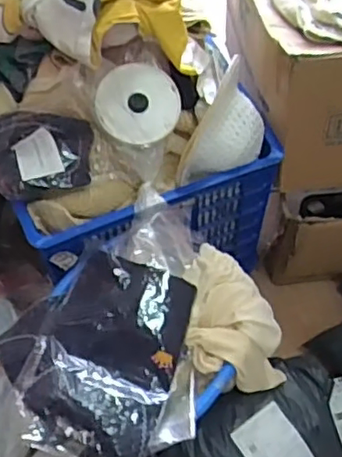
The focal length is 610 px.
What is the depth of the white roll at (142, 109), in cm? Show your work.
Endpoints: (93, 104), (181, 104)
Actual size ≈ 15.7 cm
Size in pixels = 181 − 93 = 88 px
Distance from the camera = focal length × actual size ÷ size in pixels = 610 × 15.7 ÷ 88 = 108.8 cm
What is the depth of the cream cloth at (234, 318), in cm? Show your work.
Endpoints: (226, 253), (238, 390)
Actual size ≈ 23.9 cm
Size in pixels = √((238 − 226)² + (390 − 253)²) = 138 px
Distance from the camera = focal length × actual size ÷ size in pixels = 610 × 23.9 ÷ 138 = 105.6 cm
